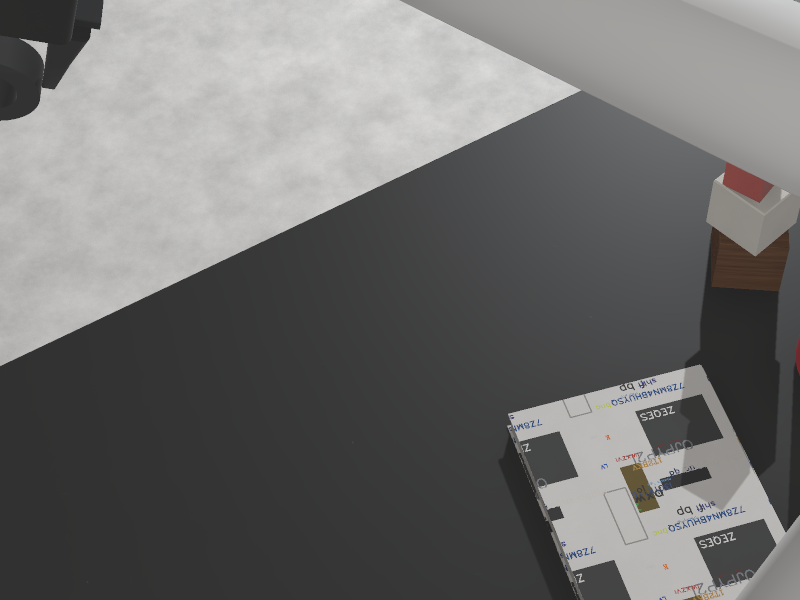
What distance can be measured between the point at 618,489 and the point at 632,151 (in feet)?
0.94

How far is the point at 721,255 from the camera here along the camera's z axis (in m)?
1.09

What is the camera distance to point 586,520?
99.7 cm

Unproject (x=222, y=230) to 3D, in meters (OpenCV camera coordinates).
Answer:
(-0.222, -0.087, 2.150)

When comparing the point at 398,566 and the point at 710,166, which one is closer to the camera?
the point at 398,566

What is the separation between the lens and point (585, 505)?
3.293 feet

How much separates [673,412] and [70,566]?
0.37m

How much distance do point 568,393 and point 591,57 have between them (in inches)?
25.75

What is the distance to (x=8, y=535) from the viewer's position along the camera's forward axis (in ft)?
3.33

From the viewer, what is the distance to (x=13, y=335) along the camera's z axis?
2054mm

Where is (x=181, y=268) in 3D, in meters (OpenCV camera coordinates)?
(-0.268, -0.039, 2.113)

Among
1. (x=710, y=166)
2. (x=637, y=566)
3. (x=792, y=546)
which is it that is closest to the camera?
(x=792, y=546)

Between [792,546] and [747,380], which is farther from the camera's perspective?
[747,380]

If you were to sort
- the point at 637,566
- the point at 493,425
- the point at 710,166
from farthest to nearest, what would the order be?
the point at 710,166
the point at 493,425
the point at 637,566

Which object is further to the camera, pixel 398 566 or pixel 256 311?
pixel 256 311

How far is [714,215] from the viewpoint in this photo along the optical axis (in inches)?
42.75

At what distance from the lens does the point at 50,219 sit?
2.17m

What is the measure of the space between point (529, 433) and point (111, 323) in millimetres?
282

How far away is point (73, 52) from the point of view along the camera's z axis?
84.2 cm

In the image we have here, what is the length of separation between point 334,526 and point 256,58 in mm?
1413

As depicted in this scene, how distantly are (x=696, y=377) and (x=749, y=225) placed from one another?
0.327ft

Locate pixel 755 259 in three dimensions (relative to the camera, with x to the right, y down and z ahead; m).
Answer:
(0.226, -0.026, 1.094)

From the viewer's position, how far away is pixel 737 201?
1.06 m
